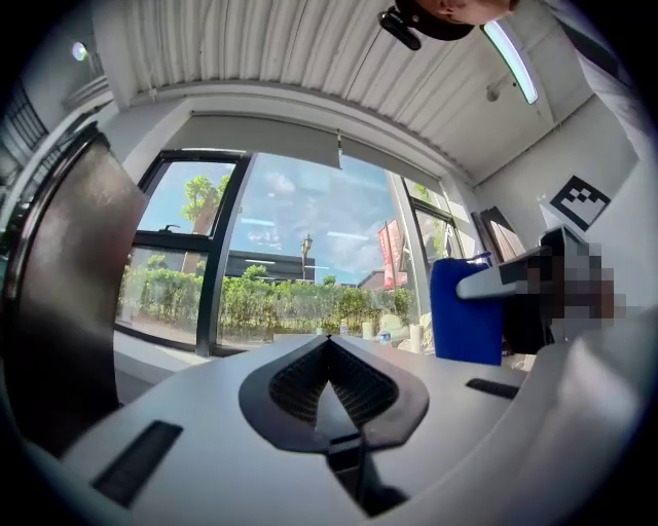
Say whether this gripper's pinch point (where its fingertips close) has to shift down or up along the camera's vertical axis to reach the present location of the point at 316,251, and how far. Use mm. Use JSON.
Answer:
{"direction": "up", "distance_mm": 116}

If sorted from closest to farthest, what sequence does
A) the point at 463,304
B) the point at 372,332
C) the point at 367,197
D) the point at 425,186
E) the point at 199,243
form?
the point at 463,304 < the point at 199,243 < the point at 372,332 < the point at 367,197 < the point at 425,186

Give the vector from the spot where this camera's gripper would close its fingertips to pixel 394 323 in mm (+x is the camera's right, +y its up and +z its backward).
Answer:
(560, -488, -1097)

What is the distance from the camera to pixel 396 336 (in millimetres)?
1175

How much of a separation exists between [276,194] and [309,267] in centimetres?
64.8

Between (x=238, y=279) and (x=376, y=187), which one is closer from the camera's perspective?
(x=238, y=279)

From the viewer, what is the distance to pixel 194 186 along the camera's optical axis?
3.130 ft

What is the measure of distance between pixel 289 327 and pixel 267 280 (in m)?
0.33

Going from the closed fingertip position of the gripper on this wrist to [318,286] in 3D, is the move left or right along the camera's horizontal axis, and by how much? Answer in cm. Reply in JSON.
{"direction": "left", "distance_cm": 7.3}

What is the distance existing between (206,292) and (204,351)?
33.6 centimetres

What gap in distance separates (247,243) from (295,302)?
0.52 meters

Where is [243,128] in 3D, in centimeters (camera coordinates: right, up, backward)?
(-83.7, 130.2, -115.7)

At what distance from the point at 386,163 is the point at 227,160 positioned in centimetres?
169.2

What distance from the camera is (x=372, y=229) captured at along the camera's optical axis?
1392 millimetres

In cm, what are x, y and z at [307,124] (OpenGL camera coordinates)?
(-21.8, 151.1, -140.8)

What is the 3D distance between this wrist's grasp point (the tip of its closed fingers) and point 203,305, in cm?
95.4

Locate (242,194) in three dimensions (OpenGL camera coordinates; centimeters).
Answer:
(-64.4, 49.1, -103.9)

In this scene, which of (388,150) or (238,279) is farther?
(388,150)

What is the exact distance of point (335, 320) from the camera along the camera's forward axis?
1.05 meters

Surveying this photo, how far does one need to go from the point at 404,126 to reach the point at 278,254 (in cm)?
238.1

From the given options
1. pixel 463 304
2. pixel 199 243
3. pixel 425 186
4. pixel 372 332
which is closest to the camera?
pixel 463 304

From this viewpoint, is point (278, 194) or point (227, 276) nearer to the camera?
point (227, 276)

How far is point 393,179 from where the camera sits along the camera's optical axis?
176.5 centimetres

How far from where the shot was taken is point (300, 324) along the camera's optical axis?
96.9 centimetres

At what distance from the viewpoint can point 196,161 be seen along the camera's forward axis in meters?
1.00

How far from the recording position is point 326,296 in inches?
42.53

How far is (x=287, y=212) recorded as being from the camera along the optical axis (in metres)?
1.15
